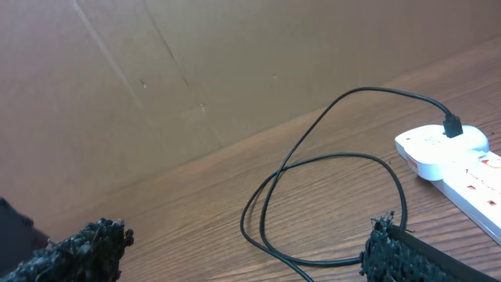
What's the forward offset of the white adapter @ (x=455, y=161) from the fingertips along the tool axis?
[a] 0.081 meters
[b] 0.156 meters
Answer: b
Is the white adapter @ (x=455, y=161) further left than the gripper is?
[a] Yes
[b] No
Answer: b
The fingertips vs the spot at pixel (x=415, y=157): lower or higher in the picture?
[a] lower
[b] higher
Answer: a
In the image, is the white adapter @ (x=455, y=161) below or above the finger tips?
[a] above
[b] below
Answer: a
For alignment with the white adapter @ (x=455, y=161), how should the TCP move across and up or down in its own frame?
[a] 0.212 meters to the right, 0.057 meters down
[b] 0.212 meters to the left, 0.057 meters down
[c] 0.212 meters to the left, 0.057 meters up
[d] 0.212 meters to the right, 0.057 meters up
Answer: a
